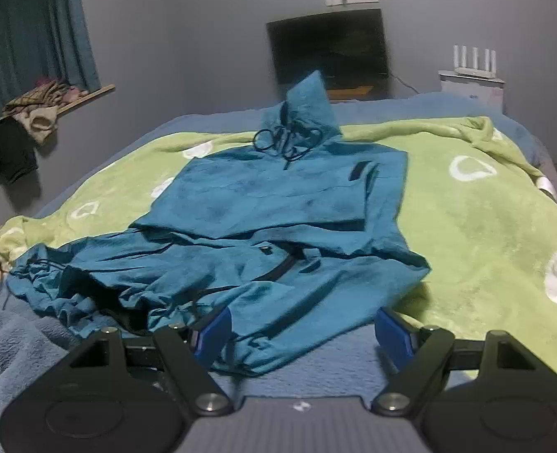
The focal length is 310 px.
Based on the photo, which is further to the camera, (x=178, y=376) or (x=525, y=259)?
(x=525, y=259)

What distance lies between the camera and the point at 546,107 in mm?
1240

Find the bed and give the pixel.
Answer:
(211, 117)

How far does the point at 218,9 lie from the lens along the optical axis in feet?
6.556

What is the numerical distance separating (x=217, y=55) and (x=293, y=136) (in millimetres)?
1907

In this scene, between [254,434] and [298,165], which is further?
[298,165]

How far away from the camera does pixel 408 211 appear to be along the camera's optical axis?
1.765 feet

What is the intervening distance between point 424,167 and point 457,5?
1.540m

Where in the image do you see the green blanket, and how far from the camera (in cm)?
(501,231), 40.7 cm

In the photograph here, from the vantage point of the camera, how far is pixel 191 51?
229.9 cm

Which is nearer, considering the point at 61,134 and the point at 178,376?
the point at 178,376

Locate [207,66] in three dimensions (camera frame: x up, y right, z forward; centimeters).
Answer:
(135.7, -62.2, 231.5)

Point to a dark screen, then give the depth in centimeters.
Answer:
(329,44), 174.3 centimeters

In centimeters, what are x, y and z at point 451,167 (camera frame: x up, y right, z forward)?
(13.0, 36.4, 57.4)

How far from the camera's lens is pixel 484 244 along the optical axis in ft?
1.357

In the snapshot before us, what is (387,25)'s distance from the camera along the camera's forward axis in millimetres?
1560

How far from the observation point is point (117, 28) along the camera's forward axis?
1.923m

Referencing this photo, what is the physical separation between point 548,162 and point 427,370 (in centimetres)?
100.5

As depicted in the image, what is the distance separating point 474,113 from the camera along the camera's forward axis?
0.782m

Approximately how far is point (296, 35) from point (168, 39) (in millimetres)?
1279

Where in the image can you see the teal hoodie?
(277, 210)
